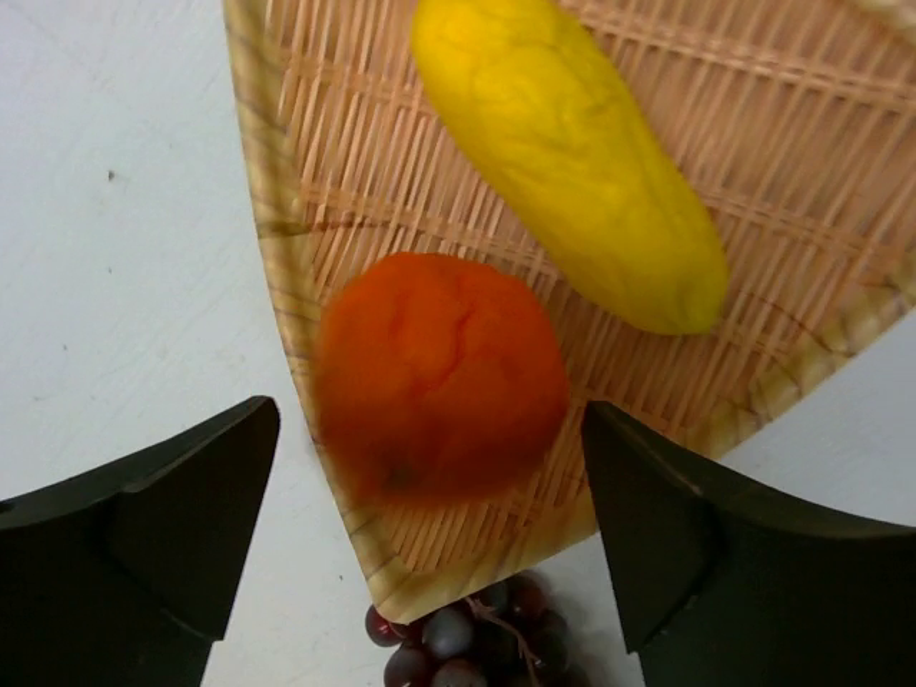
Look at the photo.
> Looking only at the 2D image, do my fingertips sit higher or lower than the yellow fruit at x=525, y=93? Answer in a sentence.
The fingertips are lower in the 2D image.
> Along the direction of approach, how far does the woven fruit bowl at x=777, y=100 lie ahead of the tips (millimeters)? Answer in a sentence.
Projected onto the approach axis, the distance from the fingertips to the woven fruit bowl comes to 76 millimetres.
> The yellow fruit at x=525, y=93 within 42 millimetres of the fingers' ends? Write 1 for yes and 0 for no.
0
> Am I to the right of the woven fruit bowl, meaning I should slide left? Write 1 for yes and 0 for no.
0
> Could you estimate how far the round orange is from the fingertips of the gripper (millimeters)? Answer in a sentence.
Measured from the fingertips, the round orange is 11 millimetres away.
